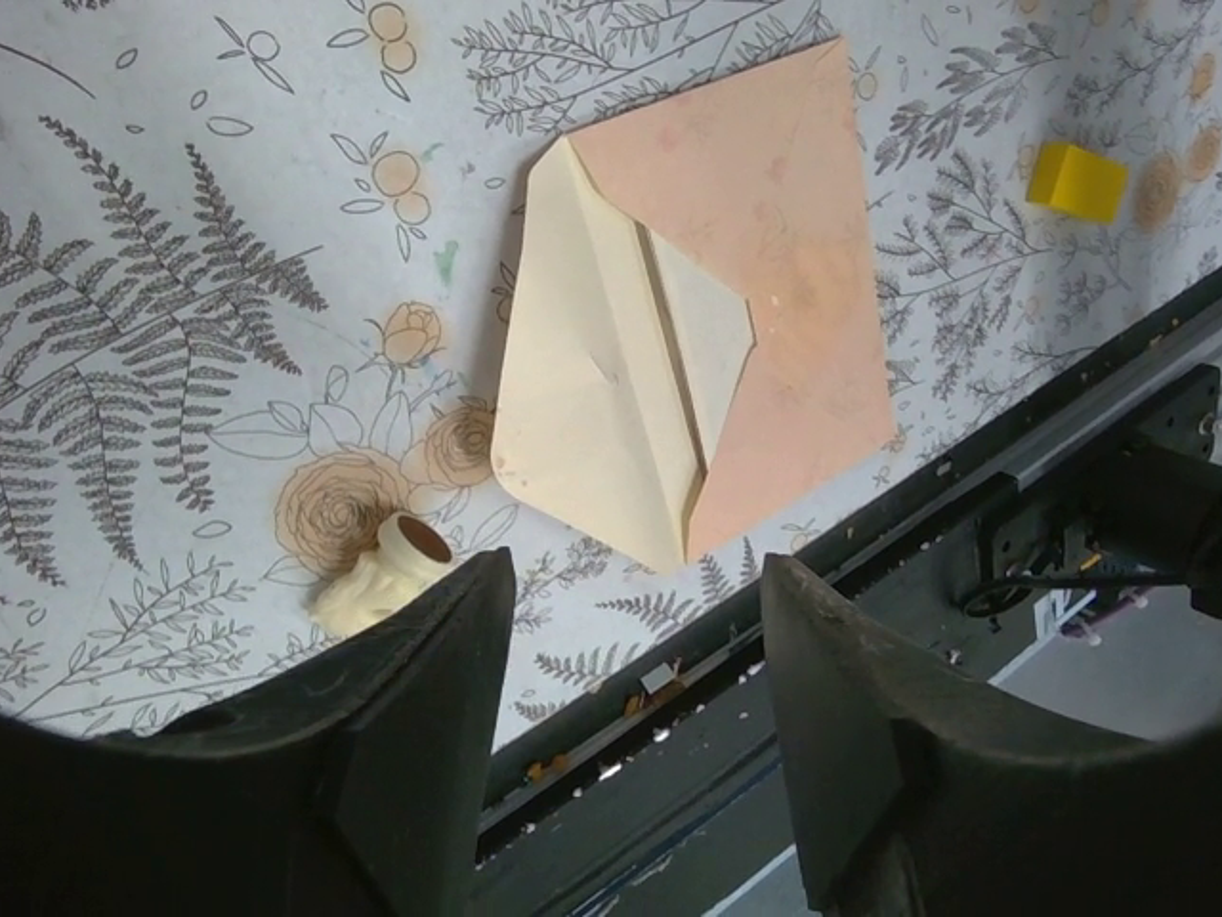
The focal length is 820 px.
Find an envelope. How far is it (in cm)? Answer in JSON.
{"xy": [692, 381], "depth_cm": 29.1}
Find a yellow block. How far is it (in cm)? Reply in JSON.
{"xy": [1081, 180], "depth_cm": 35.4}
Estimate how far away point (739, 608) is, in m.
0.35
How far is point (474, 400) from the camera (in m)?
0.26
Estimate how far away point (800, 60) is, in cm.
27.4
